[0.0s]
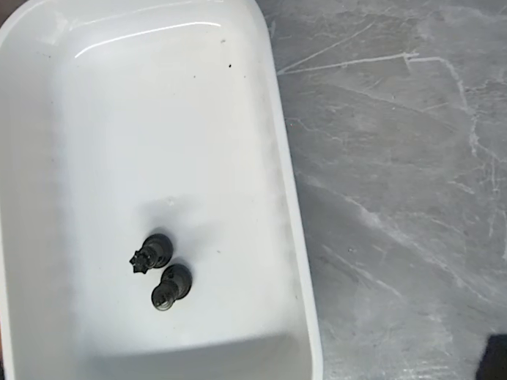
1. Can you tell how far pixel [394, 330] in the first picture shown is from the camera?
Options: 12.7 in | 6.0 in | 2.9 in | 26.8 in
12.7 in
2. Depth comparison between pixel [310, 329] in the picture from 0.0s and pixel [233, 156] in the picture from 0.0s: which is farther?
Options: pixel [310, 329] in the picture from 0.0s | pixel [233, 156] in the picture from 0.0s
pixel [233, 156] in the picture from 0.0s
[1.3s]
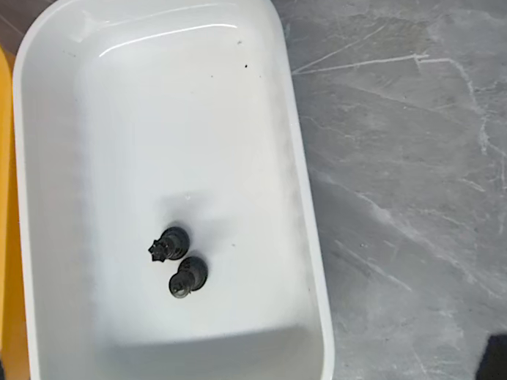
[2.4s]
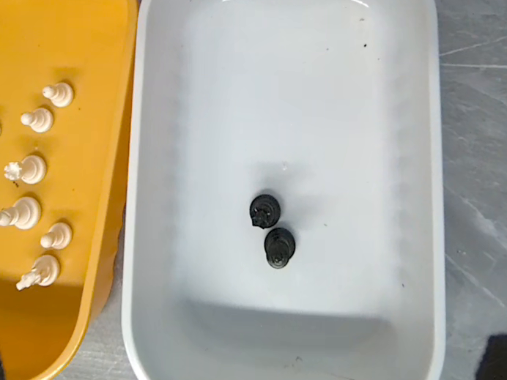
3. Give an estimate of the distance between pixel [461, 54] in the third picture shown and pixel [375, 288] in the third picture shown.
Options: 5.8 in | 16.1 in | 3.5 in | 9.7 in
5.8 in
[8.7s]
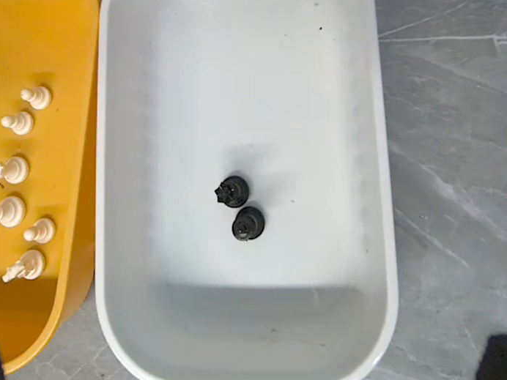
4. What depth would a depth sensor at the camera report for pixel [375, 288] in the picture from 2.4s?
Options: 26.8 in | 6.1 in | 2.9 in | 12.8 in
12.8 in
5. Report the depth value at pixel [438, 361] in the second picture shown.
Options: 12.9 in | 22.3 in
12.9 in
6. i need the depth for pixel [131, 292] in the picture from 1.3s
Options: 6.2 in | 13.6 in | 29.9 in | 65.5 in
13.6 in
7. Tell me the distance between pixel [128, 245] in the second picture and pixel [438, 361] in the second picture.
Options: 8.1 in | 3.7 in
8.1 in
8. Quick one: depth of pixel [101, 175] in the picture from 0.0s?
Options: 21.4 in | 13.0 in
13.0 in
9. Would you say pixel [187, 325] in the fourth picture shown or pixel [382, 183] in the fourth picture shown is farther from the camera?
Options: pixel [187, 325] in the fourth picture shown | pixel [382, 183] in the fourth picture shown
pixel [187, 325] in the fourth picture shown
